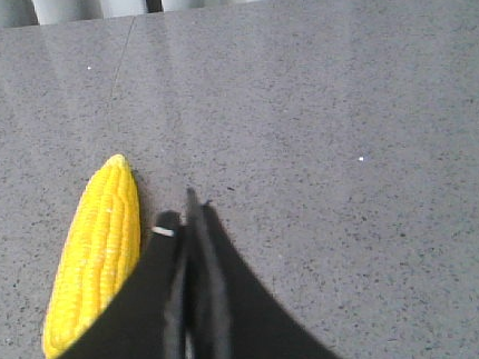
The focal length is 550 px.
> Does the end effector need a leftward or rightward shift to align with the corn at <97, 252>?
left
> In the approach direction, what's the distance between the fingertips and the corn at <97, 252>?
7.0 inches
